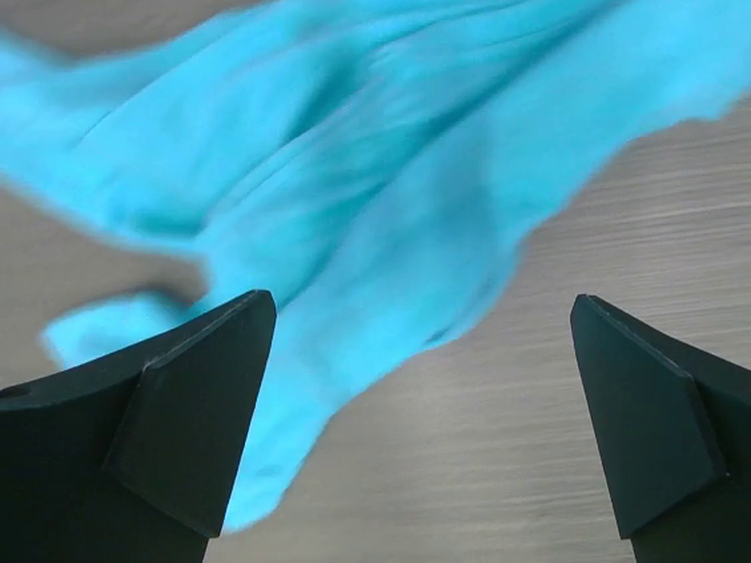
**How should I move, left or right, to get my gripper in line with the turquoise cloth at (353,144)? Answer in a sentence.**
To line up with the turquoise cloth, the gripper must shift left.

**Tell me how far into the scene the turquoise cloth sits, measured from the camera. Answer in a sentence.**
The distance from the camera to the turquoise cloth comes out to 26.0 cm.

